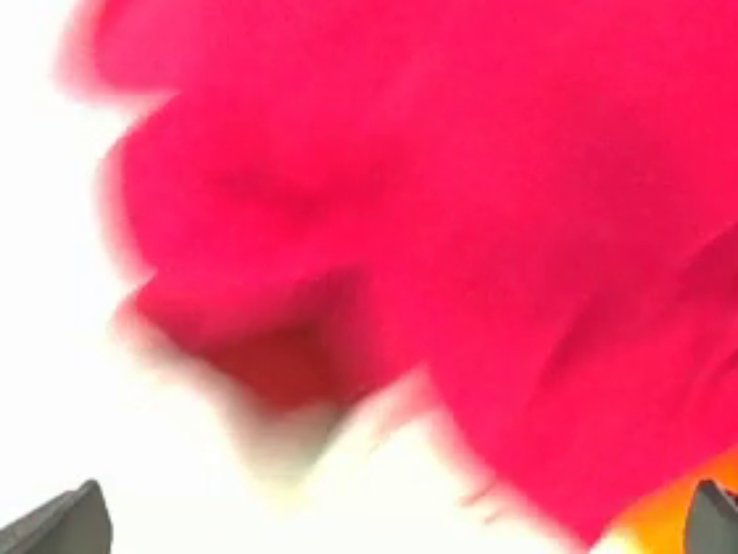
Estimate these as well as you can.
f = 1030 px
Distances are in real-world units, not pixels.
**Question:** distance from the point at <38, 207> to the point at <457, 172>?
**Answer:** 0.281 m

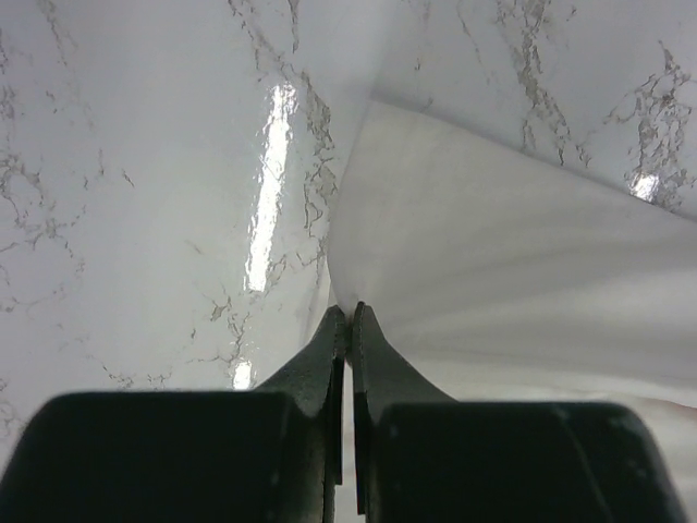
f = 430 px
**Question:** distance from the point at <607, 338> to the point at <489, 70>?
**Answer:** 0.160 m

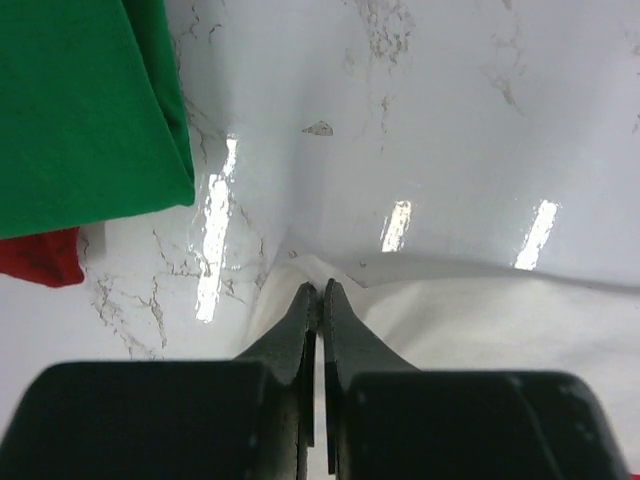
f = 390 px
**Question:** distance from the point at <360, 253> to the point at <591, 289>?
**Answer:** 0.117 m

